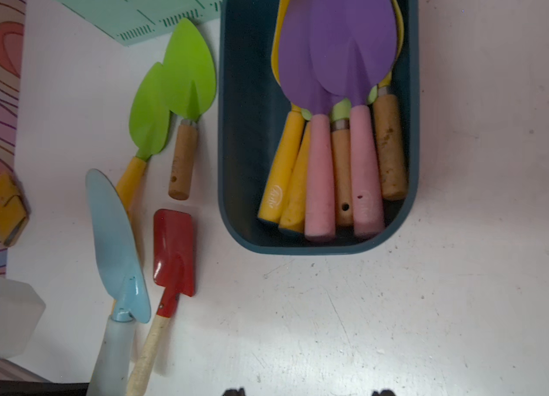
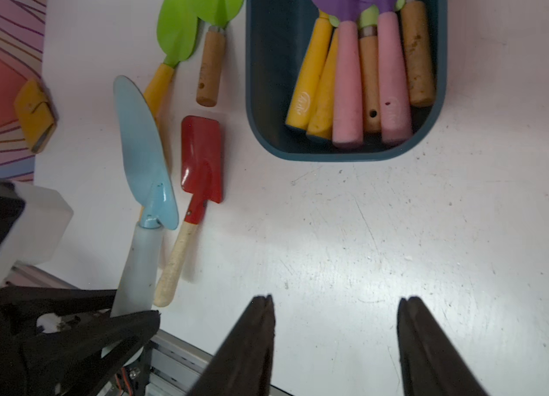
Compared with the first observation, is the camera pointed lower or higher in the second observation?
Lower.

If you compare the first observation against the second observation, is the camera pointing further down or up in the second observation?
Down.

